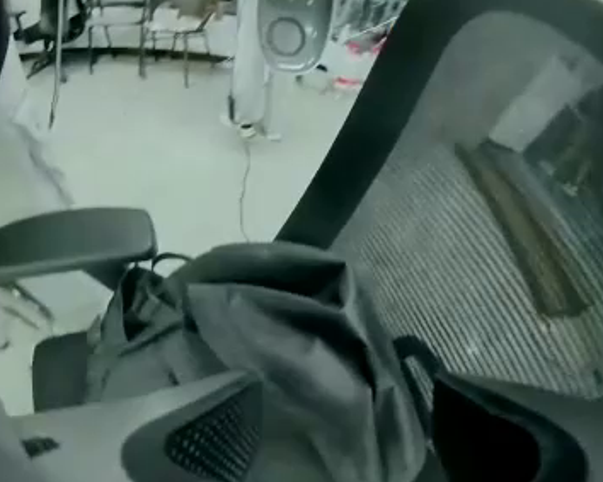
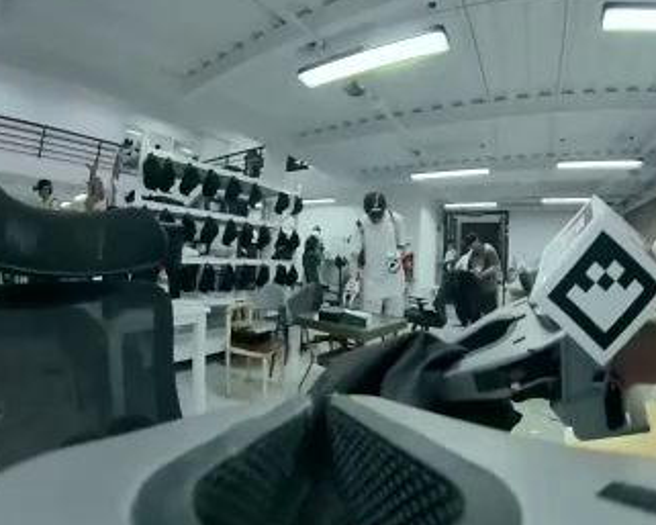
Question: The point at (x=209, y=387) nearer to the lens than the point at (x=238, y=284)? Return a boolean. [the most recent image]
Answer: true

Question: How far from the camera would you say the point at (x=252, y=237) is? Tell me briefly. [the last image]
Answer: 3.08 m.

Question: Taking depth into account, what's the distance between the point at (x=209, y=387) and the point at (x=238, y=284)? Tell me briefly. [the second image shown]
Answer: Looks like 1.03 m.

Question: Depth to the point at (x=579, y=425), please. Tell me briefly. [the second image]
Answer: Close to 0.17 m.

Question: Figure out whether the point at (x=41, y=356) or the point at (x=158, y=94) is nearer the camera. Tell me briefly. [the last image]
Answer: Looks like the point at (x=41, y=356).

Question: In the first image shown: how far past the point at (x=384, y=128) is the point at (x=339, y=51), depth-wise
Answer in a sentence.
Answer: My estimate is 1.69 m.

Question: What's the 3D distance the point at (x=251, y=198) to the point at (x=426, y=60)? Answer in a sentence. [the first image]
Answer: It's about 1.13 m.

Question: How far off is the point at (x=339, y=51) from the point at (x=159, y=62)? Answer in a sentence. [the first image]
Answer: My estimate is 1.56 m.

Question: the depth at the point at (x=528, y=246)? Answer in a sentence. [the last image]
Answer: It's roughly 4.69 m from the lens.

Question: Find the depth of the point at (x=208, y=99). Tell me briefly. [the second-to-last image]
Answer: Looks like 1.67 m.

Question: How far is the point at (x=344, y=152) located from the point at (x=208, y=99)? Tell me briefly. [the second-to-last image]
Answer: About 1.84 m, straight-line.

